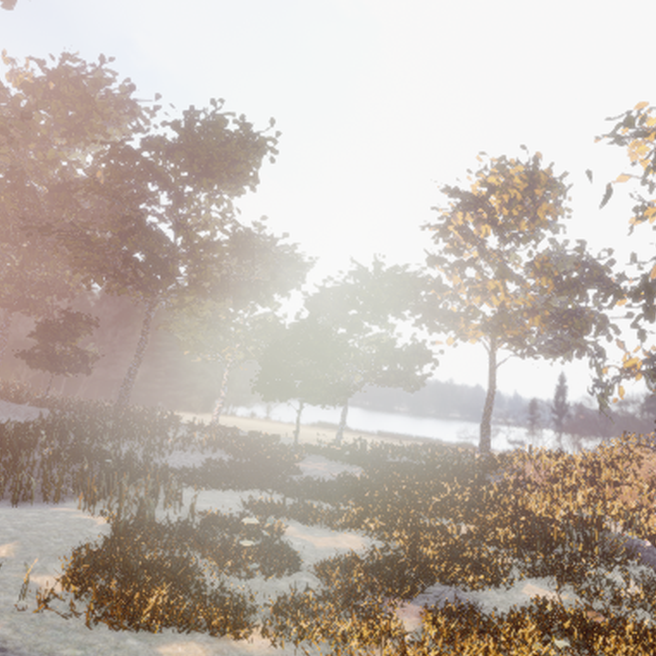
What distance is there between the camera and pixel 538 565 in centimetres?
1944

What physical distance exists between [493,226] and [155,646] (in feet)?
175

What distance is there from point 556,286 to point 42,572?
186 ft

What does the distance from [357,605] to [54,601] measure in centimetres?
635

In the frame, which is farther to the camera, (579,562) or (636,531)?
(636,531)

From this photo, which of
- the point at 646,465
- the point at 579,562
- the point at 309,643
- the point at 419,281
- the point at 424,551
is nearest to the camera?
the point at 309,643

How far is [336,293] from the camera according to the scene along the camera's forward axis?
56154 mm

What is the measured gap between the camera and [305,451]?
4126 cm

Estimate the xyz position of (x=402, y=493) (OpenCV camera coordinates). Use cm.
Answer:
(361, 759, 2779)

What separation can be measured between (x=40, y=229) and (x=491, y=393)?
150 ft

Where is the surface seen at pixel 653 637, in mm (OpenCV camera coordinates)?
(7606, 7032, 13863)

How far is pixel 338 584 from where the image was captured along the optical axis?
15.4 meters

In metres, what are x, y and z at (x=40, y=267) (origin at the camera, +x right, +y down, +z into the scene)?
(-31.06, -7.00, 60.63)

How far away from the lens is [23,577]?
12825mm

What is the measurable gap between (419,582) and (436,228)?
5070 cm

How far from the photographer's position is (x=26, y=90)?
5093cm

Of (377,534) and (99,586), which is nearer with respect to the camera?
(99,586)

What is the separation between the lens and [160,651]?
10.6 metres

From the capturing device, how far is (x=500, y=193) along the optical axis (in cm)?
5571

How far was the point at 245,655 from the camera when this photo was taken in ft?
36.1

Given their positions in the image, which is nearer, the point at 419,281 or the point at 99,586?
the point at 99,586

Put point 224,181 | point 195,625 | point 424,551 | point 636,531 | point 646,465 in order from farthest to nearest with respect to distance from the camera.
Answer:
point 224,181 > point 646,465 > point 636,531 > point 424,551 > point 195,625

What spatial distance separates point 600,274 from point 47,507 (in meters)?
53.3
